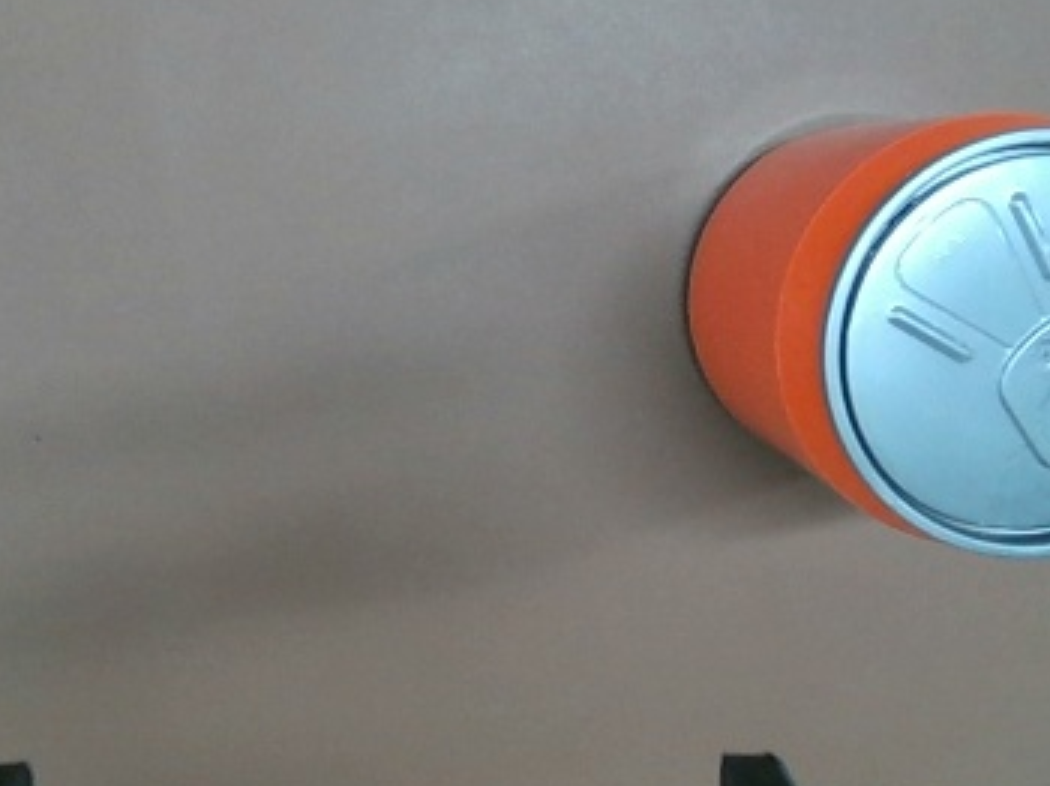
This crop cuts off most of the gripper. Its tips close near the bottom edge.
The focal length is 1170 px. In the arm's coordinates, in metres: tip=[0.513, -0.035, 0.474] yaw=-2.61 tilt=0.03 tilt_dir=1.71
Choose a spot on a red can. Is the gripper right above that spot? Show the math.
Red can: pixel (901, 364)
Where the gripper would land: (438, 341)
Error right in the image ≈ 0.177 m
Error up in the image ≈ 0.015 m
Image right, in the arm's axes = (cos(yaw), sin(yaw)) = (cos(-2.61), sin(-2.61)) = (-0.862, -0.507)
Image up, in the arm's axes = (-sin(yaw), cos(yaw)) = (0.507, -0.862)
Move = error right × image right + error up × image up = 0.177 × (-0.862, -0.507) + 0.015 × (0.507, -0.862) = (-0.145, -0.103) m
Goal = tip + move = (0.513, -0.035) + (-0.145, -0.103) = (0.368, -0.138) m
Length of the move = √((-0.145)² + (-0.103)²) = 0.178 m
Lined up (within 0.02 m)? 0.178 ≥ 0.02, so no
